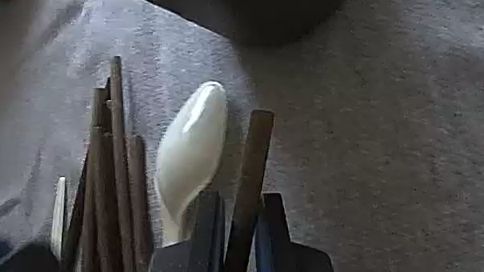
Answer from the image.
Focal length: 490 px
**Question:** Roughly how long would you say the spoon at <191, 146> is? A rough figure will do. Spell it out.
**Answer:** fifty-three millimetres

